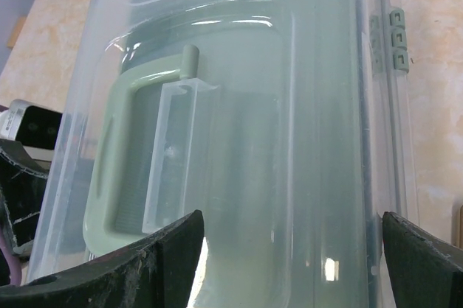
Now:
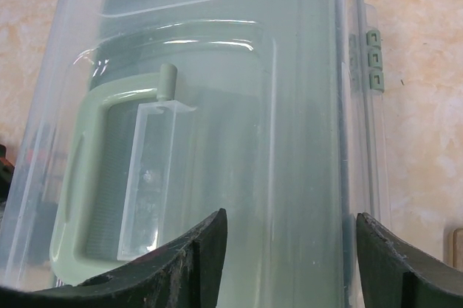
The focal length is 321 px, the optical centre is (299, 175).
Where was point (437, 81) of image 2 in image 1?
[448, 58]
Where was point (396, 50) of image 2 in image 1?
[406, 29]
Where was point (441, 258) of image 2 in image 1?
[449, 235]
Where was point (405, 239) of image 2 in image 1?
[412, 216]
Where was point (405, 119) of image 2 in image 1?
[415, 97]
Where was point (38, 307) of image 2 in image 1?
on the gripper
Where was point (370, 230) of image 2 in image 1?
on the gripper
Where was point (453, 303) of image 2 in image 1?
on the gripper
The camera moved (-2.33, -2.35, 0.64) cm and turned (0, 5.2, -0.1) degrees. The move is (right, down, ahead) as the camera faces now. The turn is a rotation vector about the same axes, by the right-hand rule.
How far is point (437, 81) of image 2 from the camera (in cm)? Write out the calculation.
Match in image 1: (448, 58)
Lens distortion: small
With the camera's turn undone = (448, 58) rotated by (0, -5.2, 0.1) degrees = (414, 63)
Disparity in x = 414 − 437 = -23 px
Pixels from centre = 414 − 299 = 115 px
Depth = (focal length × move right − pixels from centre × move ahead) / disparity = (321 × (-2.33) − 115 × 0.64) / (-23) = (-747.93 − 73.6) / (-23) = -821.53 / (-23) = 35.7 cm
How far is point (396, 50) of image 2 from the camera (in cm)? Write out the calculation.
Match in image 1: (406, 29)
Lens distortion: small
With the camera's turn undone = (406, 29) rotated by (0, -5.2, 0.1) degrees = (375, 33)
Disparity in x = 375 − 396 = -21 px
Pixels from centre = 375 − 299 = 76 px
Depth = (focal length × move right − pixels from centre × move ahead) / disparity = (321 × (-2.33) − 76 × 0.64) / (-21) = (-747.93 − 48.64) / (-21) = -796.57 / (-21) = 37.9 cm
